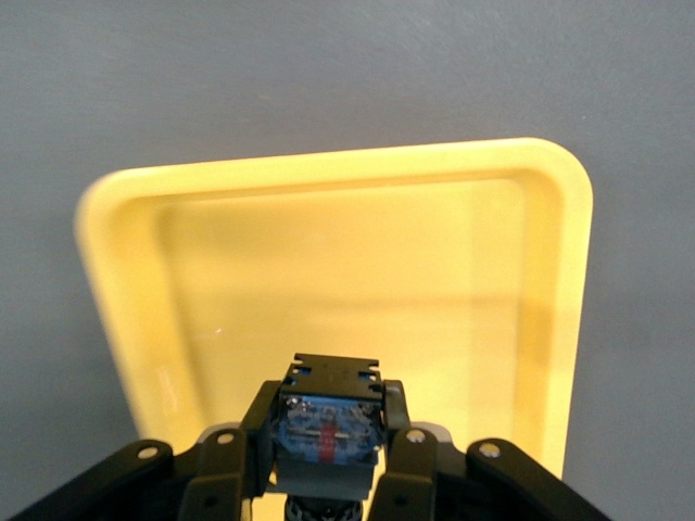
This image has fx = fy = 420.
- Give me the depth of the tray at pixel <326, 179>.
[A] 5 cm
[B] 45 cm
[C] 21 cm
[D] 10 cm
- [C] 21 cm
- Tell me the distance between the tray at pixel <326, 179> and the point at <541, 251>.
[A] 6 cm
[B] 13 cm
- [B] 13 cm
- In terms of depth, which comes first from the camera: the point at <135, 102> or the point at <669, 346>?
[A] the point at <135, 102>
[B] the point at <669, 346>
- [A] the point at <135, 102>
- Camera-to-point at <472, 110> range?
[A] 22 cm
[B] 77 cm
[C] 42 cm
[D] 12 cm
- [A] 22 cm
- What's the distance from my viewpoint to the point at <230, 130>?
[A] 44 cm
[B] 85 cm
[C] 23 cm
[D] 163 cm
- [C] 23 cm
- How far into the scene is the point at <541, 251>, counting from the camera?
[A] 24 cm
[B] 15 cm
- [A] 24 cm
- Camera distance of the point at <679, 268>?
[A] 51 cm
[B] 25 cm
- [B] 25 cm
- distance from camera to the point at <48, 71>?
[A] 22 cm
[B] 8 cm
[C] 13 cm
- [A] 22 cm
